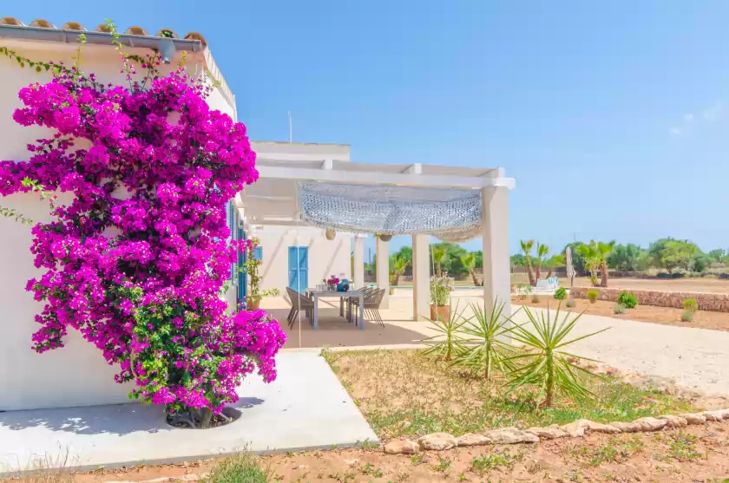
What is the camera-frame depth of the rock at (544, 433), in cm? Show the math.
Edges: (527, 429), (567, 435)
Physical span across the view ≈ 29.9 cm
Span in pixels = √((567 − 527)² + (435 − 429)²) = 40 px
Focal length ≈ 480 px
Distance from the camera = focal length × physical span / span in pixels = 480 × 29.9 / 40 = 358.8 cm
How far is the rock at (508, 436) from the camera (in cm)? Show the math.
Edges: (487, 437), (536, 435)
Physical span across the view ≈ 34.8 cm
Span in pixels = √((536 − 487)² + (437 − 435)²) = 49 px
Distance from the camera = focal length × physical span / span in pixels = 480 × 34.8 / 49 = 340.9 cm
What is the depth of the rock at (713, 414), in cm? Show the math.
Edges: (702, 414), (726, 412)
Physical span across the view ≈ 19.7 cm
Span in pixels = √((726 − 702)² + (414 − 412)²) = 24 px
Distance from the camera = focal length × physical span / span in pixels = 480 × 19.7 / 24 = 394.0 cm
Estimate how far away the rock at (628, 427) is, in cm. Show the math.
Edges: (611, 424), (641, 426)
Physical span across the view ≈ 22.8 cm
Span in pixels = √((641 − 611)² + (426 − 424)²) = 30 px
Distance from the camera = focal length × physical span / span in pixels = 480 × 22.8 / 30 = 364.8 cm
